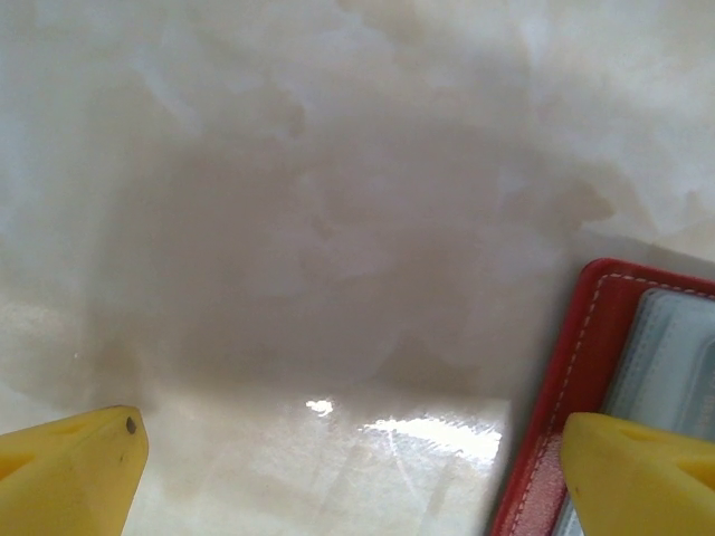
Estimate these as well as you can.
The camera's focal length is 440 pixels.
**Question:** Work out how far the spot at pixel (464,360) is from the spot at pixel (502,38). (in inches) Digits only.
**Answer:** 2.7

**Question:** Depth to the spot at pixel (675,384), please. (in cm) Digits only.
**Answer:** 9.5

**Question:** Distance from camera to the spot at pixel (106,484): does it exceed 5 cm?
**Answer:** yes

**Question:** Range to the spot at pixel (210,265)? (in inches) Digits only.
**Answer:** 3.8

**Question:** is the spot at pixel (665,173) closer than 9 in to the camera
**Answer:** yes

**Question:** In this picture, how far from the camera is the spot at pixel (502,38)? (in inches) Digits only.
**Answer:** 3.5

